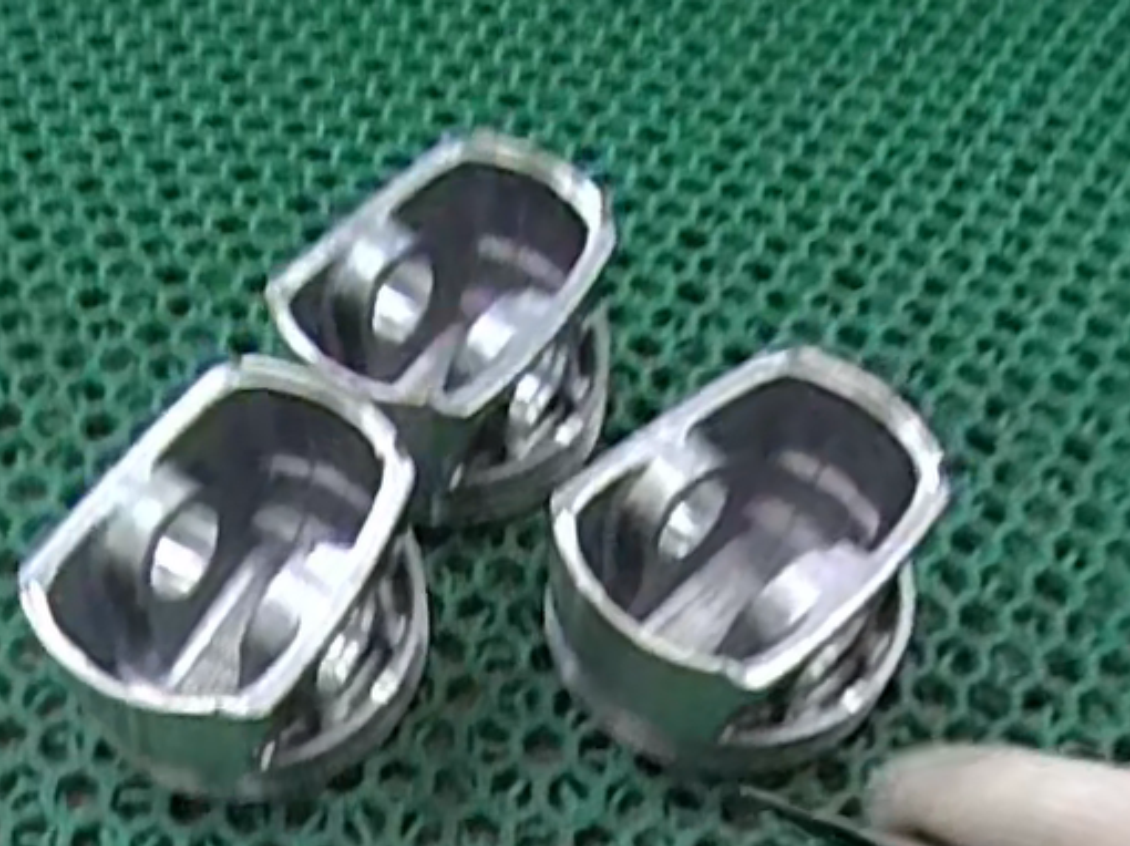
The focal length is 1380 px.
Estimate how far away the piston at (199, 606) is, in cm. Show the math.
Edges: (396, 433), (98, 731)
True span ≈ 8.6 cm
Span in the image = √((396 - 98)² + (731 - 433)²) = 421 px
Distance = focal length · true span / span in the image = 1380 · 8.6 / 421 = 28.2 cm
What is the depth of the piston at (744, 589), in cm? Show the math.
Edges: (761, 354), (761, 774)
True span ≈ 8.6 cm
Span in the image = 774 - 354 = 420 px
Distance = focal length · true span / span in the image = 1380 · 8.6 / 420 = 28.3 cm
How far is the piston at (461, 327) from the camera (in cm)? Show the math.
Edges: (382, 187), (589, 458)
True span ≈ 7.8 cm
Span in the image = √((589 - 382)² + (458 - 187)²) = 341 px
Distance = focal length · true span / span in the image = 1380 · 7.8 / 341 = 31.6 cm
